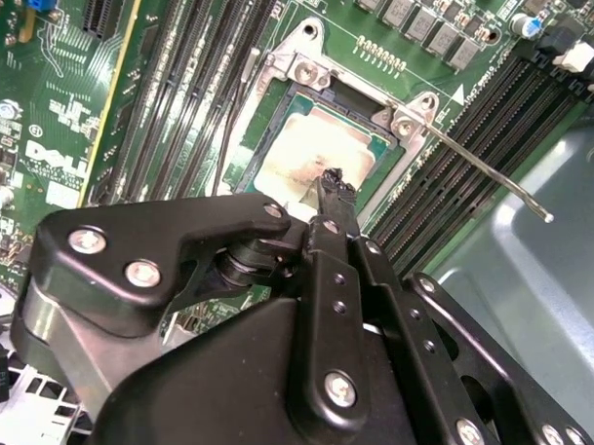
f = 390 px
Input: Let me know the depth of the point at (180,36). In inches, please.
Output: It's about 5.5 in away.
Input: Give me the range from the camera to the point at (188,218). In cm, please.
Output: About 9.0 cm from the camera.
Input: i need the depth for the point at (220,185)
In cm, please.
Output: Close to 17.6 cm.
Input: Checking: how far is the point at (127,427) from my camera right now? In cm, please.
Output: About 5.0 cm from the camera.
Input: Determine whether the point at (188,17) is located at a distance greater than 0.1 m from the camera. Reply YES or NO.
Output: YES.
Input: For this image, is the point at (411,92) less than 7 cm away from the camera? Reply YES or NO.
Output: NO.
